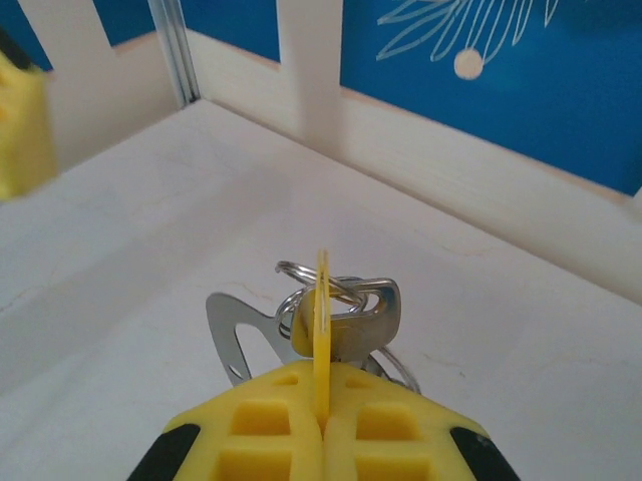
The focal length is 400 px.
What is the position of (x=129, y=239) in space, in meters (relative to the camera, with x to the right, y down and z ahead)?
(-0.277, -0.001, 0.574)

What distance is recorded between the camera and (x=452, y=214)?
0.62 m

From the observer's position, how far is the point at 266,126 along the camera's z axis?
79.4cm

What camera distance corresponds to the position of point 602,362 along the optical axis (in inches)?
17.76

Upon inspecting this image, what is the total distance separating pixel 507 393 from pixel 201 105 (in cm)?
75.4

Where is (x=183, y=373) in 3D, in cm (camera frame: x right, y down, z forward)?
(-15.3, 15.0, 44.2)

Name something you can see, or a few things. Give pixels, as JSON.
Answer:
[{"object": "key", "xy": [367, 329]}]

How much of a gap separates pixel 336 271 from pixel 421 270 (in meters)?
0.12

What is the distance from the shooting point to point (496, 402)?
0.42m

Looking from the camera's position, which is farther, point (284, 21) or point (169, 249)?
point (284, 21)

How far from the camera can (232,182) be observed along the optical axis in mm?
660

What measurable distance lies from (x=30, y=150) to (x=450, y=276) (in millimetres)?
506

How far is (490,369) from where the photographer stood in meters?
0.45

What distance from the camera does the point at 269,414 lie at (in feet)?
0.23

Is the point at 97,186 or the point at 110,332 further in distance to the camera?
the point at 97,186

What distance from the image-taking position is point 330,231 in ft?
1.92

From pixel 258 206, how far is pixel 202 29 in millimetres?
389

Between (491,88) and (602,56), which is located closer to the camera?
(602,56)
